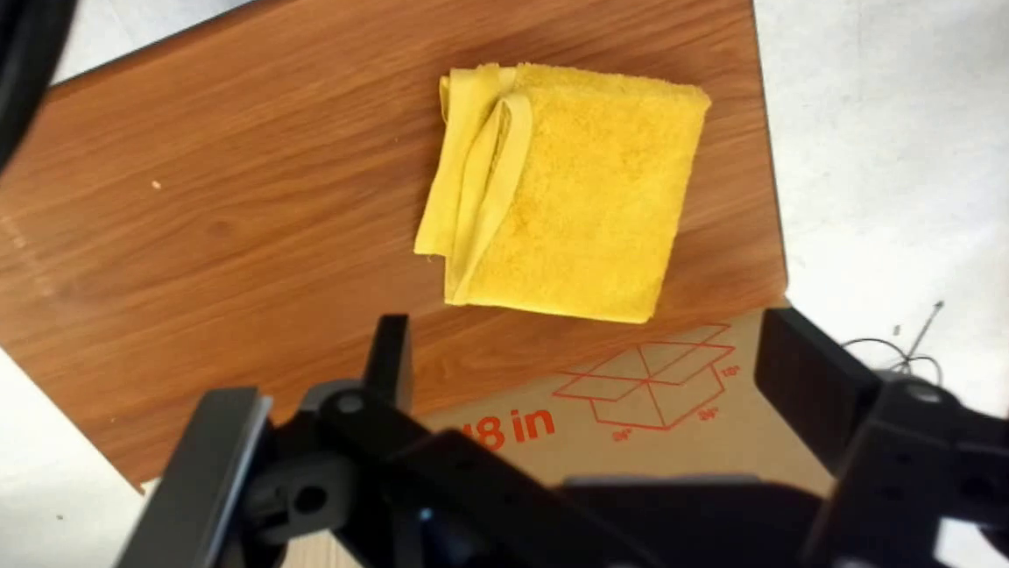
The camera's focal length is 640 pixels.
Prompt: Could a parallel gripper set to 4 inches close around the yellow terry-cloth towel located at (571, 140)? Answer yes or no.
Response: No.

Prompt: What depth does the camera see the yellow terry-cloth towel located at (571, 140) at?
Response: 16.4 inches.

